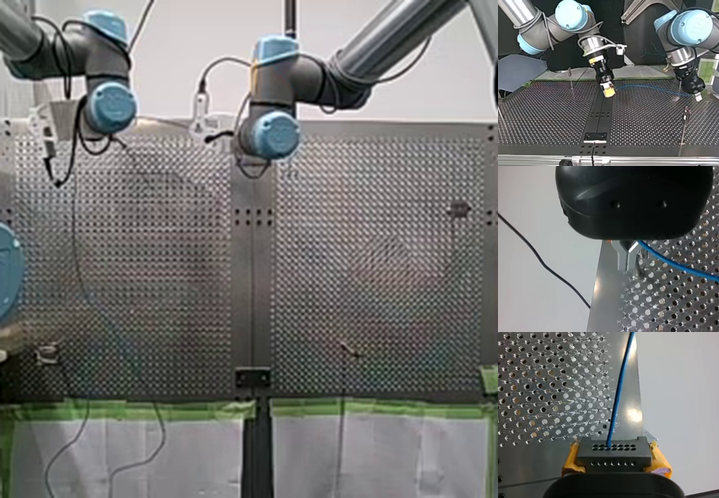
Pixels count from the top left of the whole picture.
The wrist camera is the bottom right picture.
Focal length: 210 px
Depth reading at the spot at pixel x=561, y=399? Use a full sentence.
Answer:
The image puts the spot at pixel x=561, y=399 at a depth of 0.354 metres.
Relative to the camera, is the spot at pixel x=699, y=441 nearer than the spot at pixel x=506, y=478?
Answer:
no
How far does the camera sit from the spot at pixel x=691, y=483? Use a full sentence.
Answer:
Looking through the camera, the spot at pixel x=691, y=483 is about 0.446 metres away.
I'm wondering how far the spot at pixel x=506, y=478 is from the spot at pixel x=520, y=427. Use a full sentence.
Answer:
The estimated distance from the spot at pixel x=506, y=478 to the spot at pixel x=520, y=427 is 0.087 metres.
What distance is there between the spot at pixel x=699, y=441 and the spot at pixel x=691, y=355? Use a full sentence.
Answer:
Between the spot at pixel x=699, y=441 and the spot at pixel x=691, y=355, the distance is 0.172 metres.
